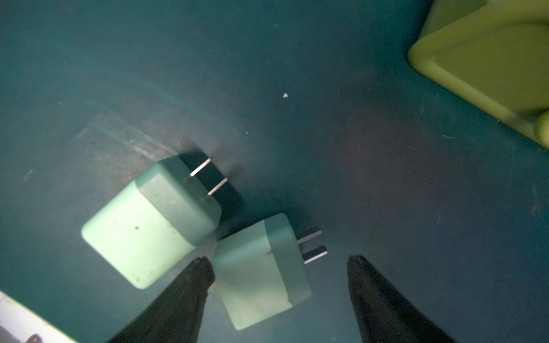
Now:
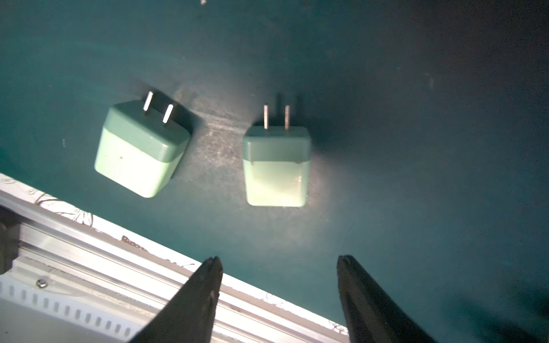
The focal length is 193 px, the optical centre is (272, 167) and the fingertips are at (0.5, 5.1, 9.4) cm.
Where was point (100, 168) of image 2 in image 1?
[91, 234]
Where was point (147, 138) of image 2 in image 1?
[187, 212]
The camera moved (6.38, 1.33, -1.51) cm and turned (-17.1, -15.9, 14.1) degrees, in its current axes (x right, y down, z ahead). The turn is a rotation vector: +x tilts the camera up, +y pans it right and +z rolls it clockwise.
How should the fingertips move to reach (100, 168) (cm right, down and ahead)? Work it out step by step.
Match in image 1: (91, 234)
Lens distortion: small
Without the rotation = (91, 234) rotated by (17.1, 15.9, -14.1) degrees = (190, 195)
Shift in x = 190 - 100 = 90 px
Pixels from centre = 190 - 272 = -82 px
Depth = (focal length · move right - pixels from centre · move ahead) / shift = (193 · 6.38 - (-82) · (-1.51)) / 90 = (1231.34 - 123.82) / 90 = 1107.52 / 90 = 12.3 cm
Right of the camera = (x - centre x) · depth / focal length = (100 - 272) · 12.3 / 193 = -11.0 cm
Down from the camera = (y - centre y) · depth / focal length = (168 - 167) · 12.3 / 193 = 0.1 cm
Offset = (right, down, depth) - fingertips = (-11.0, 0.1, 12.3) - (0.5, 5.1, 9.4) = (-11.5, -5.0, 2.9) cm
If I closed now, would that point be between the fingertips? no
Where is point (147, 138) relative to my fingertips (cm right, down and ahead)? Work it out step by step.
Match in image 1: (187, 212)
Lens distortion: small
Without the rotation = (187, 212) rotated by (17.1, 15.9, -14.1) degrees = (252, 164)
Shift in x = 252 - 147 = 105 px
Pixels from centre = 252 - 272 = -20 px
Depth = (focal length · move right - pixels from centre · move ahead) / shift = (193 · 6.38 - (-20) · (-1.51)) / 105 = (1231.34 - 30.2) / 105 = 1201.14 / 105 = 11.4 cm
Right of the camera = (x - centre x) · depth / focal length = (147 - 272) · 11.4 / 193 = -7.4 cm
Down from the camera = (y - centre y) · depth / focal length = (138 - 167) · 11.4 / 193 = -1.7 cm
Offset = (right, down, depth) - fingertips = (-7.4, -1.7, 11.4) - (0.5, 5.1, 9.4) = (-7.9, -6.8, 2.0) cm
If I closed now, would that point be between the fingertips? no
